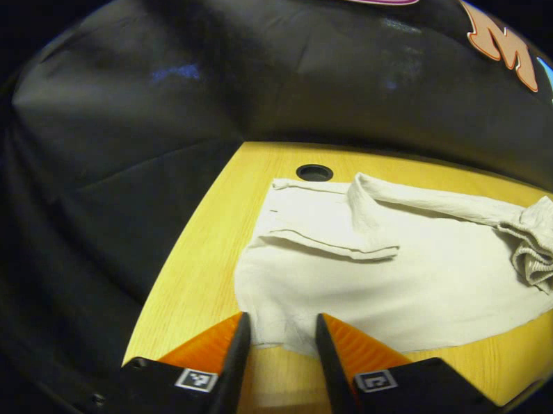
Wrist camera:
What's the depth of the yellow wooden table seen at <203, 249> in this frame, in inches? Tell me briefly.
Looks like 8.1 in.
Quick one: depth of the point at <290, 283>, in inches? Tell me briefly.
Roughly 5.9 in from the viewpoint.
Which is closer to where the photo was taken from, the point at <340, 62> or the point at <129, 157>? Tell me briefly.
The point at <340, 62>, by the look of it.
Checking: how far is the point at <388, 295> from my camera right now, in inches? Tell me briefly.
Close to 5.1 in.
Figure out whether the point at <284, 362> or the point at <99, 183> is nearer the camera. Tell me briefly.
The point at <284, 362>, I think.
Checking: how far is the point at <358, 183> from my camera right now, in inches? Tell me briefly.
Somewhere near 8.8 in.
